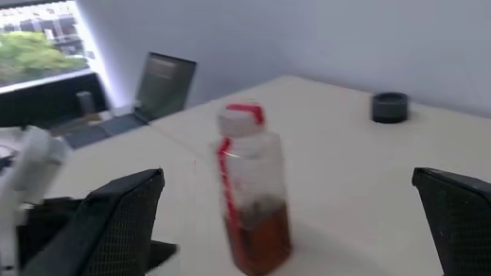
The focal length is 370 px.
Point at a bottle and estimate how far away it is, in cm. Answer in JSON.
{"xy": [249, 150], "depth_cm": 29.9}
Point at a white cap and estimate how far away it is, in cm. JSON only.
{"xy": [242, 117], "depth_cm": 29.6}
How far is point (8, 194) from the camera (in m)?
0.246
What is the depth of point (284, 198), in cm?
33.8
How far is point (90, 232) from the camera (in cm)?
6.5
